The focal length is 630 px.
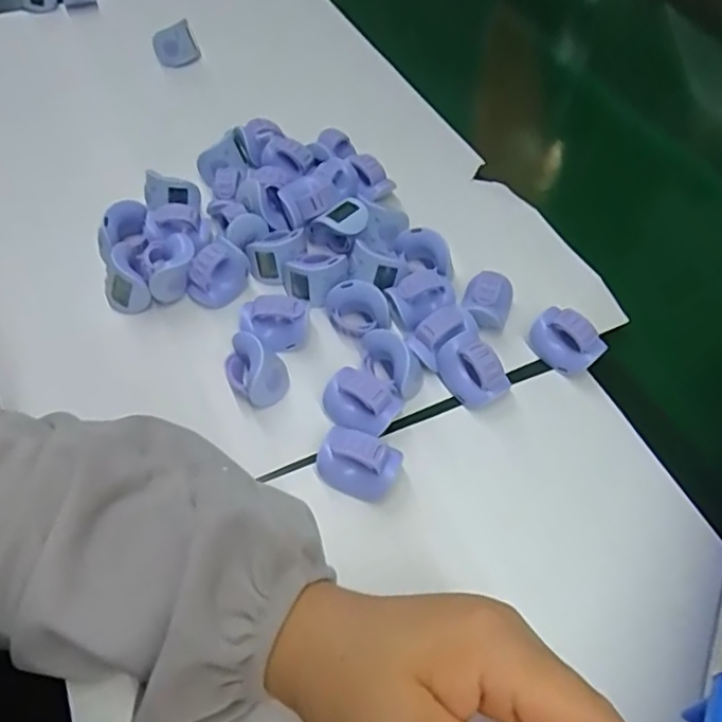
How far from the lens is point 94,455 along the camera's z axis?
0.254 m

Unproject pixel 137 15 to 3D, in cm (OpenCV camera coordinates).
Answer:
(-23.3, -35.9, 65.4)

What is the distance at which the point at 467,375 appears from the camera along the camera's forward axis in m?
0.352

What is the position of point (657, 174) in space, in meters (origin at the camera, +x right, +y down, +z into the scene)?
(0.828, -0.521, 1.755)

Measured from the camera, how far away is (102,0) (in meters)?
0.627

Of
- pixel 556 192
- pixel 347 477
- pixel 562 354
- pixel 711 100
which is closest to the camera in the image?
pixel 347 477

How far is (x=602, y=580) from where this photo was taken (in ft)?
1.239

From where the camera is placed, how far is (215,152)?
0.445m

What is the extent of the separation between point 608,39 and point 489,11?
415 mm

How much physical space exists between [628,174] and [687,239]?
0.836 ft

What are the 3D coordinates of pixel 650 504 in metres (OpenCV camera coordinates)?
(0.172, 0.085, 0.375)

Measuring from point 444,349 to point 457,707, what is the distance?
201 millimetres

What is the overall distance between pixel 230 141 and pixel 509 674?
38.6 cm

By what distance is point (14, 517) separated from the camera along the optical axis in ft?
0.796

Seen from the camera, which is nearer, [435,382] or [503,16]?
[435,382]

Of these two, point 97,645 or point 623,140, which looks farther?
point 623,140

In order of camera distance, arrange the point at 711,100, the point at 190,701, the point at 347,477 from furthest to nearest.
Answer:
the point at 711,100 > the point at 347,477 > the point at 190,701

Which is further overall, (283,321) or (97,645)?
(283,321)

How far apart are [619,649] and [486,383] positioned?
176 millimetres

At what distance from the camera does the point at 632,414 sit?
206.8 centimetres

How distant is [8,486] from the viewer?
248 millimetres

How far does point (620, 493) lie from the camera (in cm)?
37.8

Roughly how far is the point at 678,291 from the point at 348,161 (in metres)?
1.734
